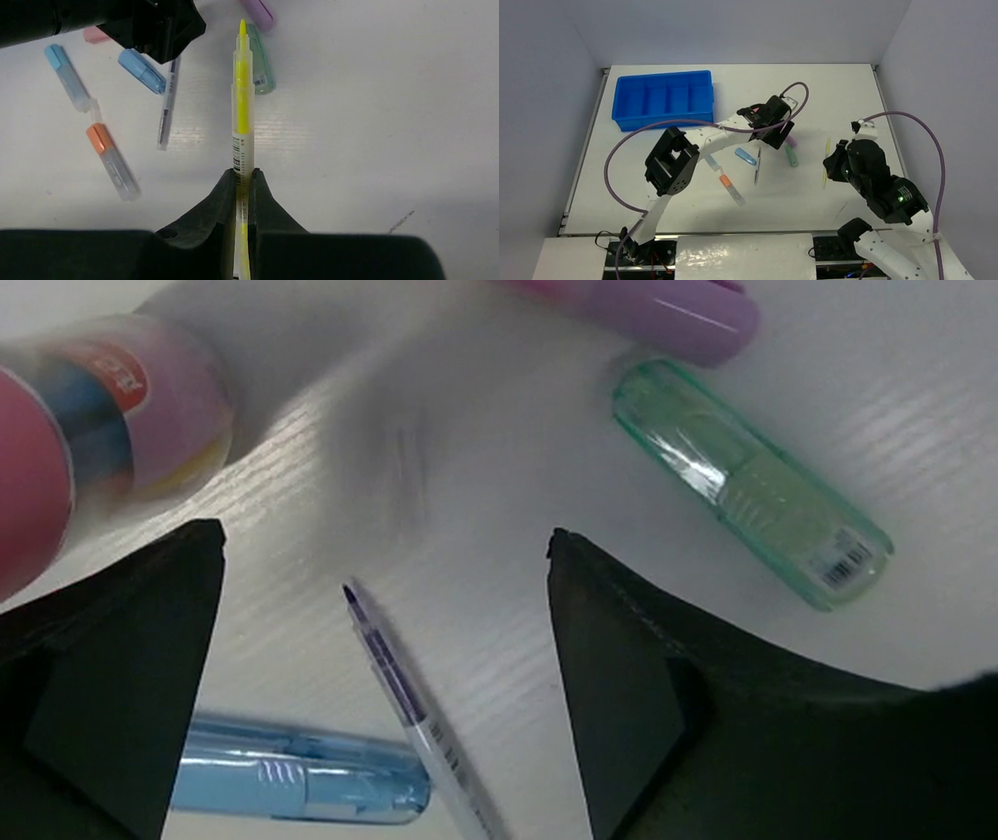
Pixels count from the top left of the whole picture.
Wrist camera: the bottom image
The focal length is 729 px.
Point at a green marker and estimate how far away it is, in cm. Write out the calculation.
Position in the image: (752, 484)
Edges: (625, 373), (868, 587)
Span in the image = sqrt((868 - 625)^2 + (587 - 373)^2) = 324 px
Actual span: about 8.4 cm
Depth = focal length * actual span / span in the image = 729 * 8.4 / 324 = 18.9 cm
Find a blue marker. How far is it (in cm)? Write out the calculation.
Position in the image: (302, 770)
Edges: (299, 820), (307, 728)
Span in the image = sqrt((307 - 299)^2 + (820 - 728)^2) = 92 px
Actual span: about 2.6 cm
Depth = focal length * actual span / span in the image = 729 * 2.6 / 92 = 20.6 cm
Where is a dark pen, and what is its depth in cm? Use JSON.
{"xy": [420, 722], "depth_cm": 21.7}
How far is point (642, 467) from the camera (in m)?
0.198
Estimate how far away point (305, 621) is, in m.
0.214
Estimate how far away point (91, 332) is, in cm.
15.6
